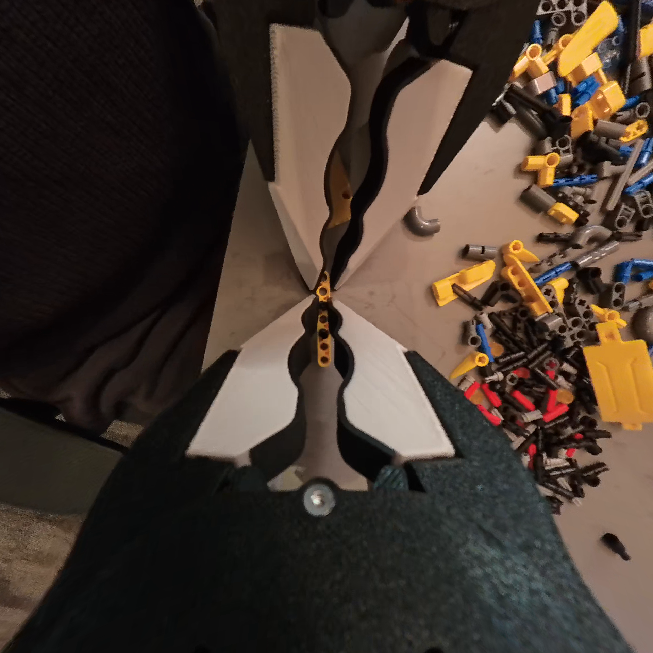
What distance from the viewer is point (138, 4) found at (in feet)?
0.49

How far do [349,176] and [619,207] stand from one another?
15.1cm

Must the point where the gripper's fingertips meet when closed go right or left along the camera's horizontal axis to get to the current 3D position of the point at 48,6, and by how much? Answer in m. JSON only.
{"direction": "left", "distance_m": 0.127}

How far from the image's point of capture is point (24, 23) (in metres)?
0.12

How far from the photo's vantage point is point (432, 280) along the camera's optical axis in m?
0.16

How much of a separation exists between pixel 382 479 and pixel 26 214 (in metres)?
0.22

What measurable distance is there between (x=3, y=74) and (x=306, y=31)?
15.0 cm

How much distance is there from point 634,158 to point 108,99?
0.967 feet

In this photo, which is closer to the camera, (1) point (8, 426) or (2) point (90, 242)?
(2) point (90, 242)

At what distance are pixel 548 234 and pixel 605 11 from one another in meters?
0.11

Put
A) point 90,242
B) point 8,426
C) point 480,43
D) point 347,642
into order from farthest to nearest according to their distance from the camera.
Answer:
point 8,426 → point 90,242 → point 480,43 → point 347,642

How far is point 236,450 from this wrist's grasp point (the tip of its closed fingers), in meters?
0.10

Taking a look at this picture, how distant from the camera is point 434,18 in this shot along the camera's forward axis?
78mm

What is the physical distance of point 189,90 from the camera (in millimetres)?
195

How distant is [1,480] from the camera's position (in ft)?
0.86

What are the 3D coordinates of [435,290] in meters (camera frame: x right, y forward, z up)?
(0.063, 0.159, 0.021)

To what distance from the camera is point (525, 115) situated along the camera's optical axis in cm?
15.1

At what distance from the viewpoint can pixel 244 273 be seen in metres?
0.16

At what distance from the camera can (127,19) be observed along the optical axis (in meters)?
0.15

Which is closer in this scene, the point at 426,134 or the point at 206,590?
the point at 206,590

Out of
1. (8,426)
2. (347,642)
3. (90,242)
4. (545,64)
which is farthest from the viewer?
(8,426)

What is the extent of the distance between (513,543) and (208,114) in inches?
11.68

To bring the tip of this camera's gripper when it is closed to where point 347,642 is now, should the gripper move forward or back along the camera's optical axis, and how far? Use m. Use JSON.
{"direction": "back", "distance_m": 0.116}

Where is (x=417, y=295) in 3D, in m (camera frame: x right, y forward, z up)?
(0.055, 0.165, 0.019)

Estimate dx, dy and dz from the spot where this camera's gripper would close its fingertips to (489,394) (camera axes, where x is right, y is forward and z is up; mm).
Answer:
(99, 13, -55)

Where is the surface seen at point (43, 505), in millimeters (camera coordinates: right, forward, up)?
(-275, 266, -174)

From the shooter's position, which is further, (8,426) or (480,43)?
(8,426)
